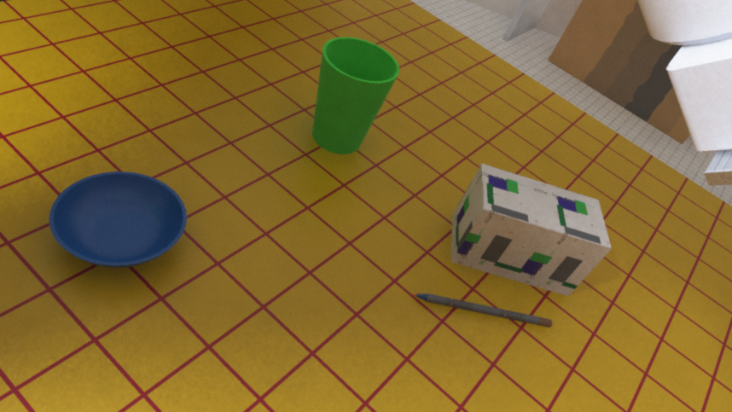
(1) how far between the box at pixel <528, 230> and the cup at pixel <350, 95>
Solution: Somewhere around 0.212 m.
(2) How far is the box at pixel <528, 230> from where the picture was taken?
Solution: Around 0.513 m.
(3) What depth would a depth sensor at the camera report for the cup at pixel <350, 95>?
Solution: Close to 0.556 m.
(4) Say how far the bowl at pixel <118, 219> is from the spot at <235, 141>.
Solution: Around 0.156 m.
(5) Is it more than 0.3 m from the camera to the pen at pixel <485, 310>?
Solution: yes
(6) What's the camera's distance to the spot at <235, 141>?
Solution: Roughly 0.587 m from the viewpoint.
